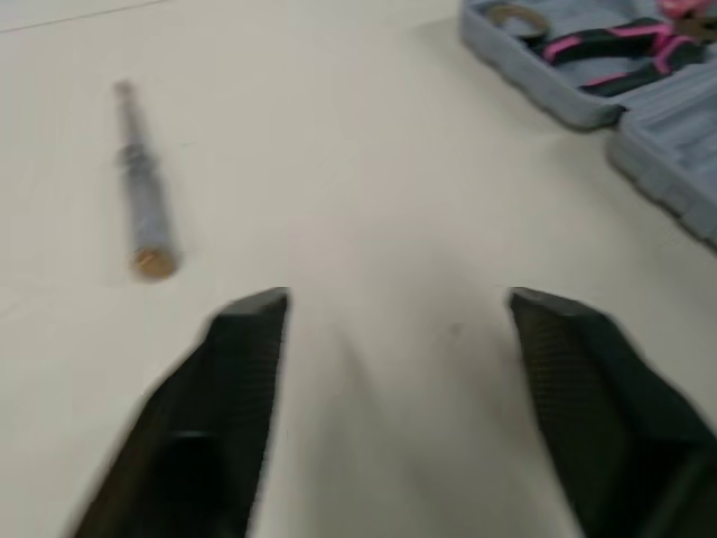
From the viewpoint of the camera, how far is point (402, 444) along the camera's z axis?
135mm

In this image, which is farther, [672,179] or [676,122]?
[676,122]

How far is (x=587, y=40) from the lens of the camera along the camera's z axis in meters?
0.250

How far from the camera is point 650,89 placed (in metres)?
0.233

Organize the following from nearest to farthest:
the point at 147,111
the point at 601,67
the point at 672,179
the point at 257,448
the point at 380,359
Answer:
the point at 257,448, the point at 380,359, the point at 672,179, the point at 147,111, the point at 601,67

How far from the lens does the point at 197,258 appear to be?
17.6 cm

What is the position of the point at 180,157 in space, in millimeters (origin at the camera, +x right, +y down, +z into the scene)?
(-85, -52, 208)

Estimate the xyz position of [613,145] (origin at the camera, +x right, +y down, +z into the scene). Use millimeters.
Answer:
(125, -60, 215)

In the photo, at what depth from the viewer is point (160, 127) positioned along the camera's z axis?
0.219m

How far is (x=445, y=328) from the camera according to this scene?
160 mm

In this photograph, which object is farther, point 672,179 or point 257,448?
point 672,179

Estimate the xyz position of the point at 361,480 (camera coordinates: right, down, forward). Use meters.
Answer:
(0.000, 0.062, 0.127)

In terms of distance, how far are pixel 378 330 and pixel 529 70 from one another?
6.92 inches

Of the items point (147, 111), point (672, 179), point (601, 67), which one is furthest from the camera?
point (601, 67)

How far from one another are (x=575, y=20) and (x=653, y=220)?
0.537 ft

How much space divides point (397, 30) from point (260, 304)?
263 mm

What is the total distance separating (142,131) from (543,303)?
20.6 cm

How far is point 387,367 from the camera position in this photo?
0.498 feet

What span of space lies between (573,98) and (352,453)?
0.203 metres

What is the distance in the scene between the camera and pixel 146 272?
0.545 feet

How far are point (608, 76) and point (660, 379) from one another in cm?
25.7

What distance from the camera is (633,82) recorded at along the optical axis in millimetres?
234
